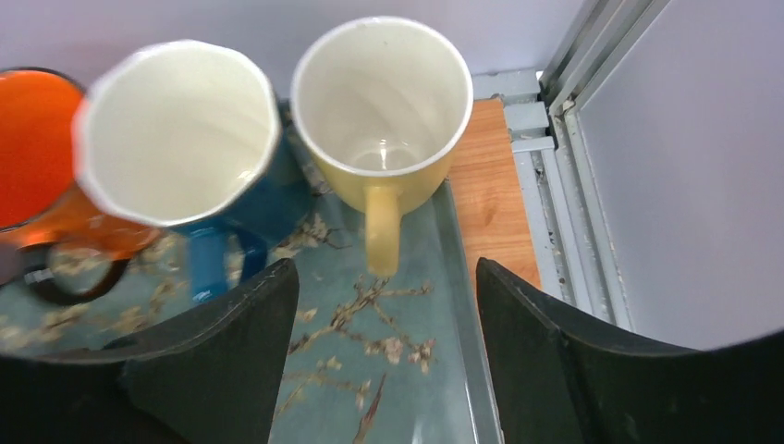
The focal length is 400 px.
Suppose the orange mug located at (50,216) gets flicked horizontally so it crosses the whole picture before leaving. Does it go left or right? -> Right
After a pan to centre the orange mug located at (50,216) that stops halfway, on which side of centre does the orange mug located at (50,216) remain, left or right? -> Left
